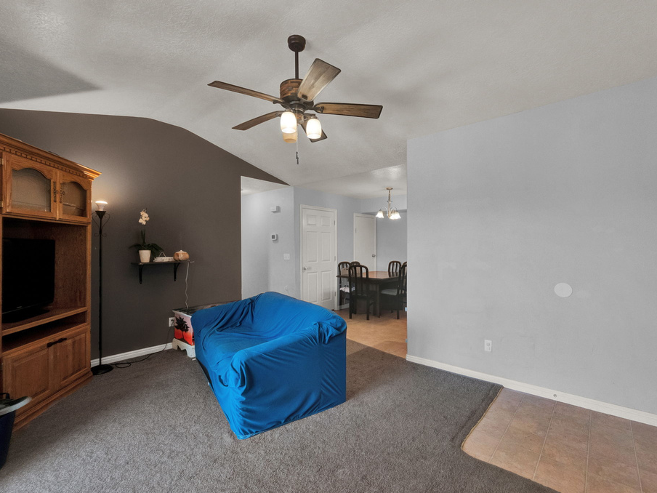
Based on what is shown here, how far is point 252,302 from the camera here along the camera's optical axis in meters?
3.66

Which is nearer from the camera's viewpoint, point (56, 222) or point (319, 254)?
point (56, 222)

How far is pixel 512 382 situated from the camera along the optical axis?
9.12 feet

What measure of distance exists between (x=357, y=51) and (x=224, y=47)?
967 mm

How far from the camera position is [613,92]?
2.32 m

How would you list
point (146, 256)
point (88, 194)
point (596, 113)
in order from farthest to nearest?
point (146, 256) > point (88, 194) > point (596, 113)

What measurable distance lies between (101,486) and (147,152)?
3.25 m

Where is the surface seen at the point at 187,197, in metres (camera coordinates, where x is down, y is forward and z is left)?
(-0.62, 4.15, 1.77)

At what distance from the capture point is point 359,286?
571 cm

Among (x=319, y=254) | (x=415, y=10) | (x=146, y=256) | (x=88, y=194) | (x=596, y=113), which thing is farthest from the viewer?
(x=319, y=254)

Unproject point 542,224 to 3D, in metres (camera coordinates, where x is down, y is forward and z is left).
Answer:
(-0.19, 2.63, -1.81)

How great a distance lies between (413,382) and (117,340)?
3152mm

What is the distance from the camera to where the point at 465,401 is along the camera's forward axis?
8.43 feet

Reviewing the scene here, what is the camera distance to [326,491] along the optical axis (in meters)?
1.65

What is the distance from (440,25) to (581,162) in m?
1.56

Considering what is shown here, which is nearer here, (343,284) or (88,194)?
(88,194)

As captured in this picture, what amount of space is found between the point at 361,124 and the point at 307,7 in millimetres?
1517

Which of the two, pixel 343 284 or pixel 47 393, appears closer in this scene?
pixel 47 393

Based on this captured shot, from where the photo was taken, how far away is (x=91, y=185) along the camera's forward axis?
10.6ft

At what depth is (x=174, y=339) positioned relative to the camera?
3.97 m

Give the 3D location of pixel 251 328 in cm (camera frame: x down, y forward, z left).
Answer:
(85, 340, 79)

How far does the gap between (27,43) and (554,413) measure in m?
4.56

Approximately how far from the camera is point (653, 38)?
187 cm
